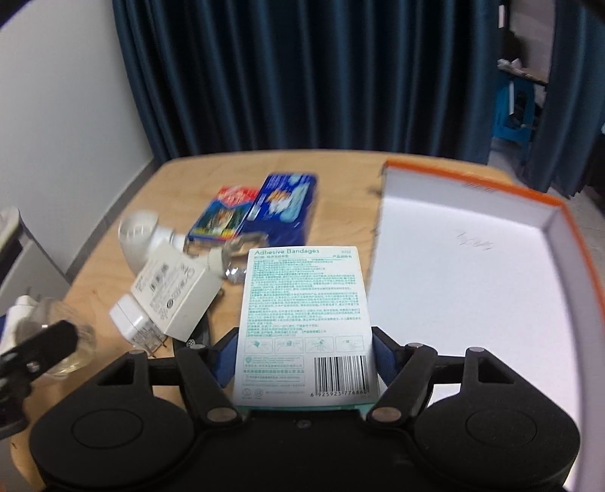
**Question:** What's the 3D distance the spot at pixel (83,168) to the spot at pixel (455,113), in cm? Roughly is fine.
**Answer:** ~137 centimetres

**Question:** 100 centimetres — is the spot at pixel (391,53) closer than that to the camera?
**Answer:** Yes

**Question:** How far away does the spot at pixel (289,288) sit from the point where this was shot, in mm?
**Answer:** ~138 millimetres

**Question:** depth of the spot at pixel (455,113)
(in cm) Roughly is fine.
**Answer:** ~76 centimetres

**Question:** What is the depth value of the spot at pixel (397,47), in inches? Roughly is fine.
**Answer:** ~24 inches

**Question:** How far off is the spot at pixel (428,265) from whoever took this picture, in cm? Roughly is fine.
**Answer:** ~23 centimetres

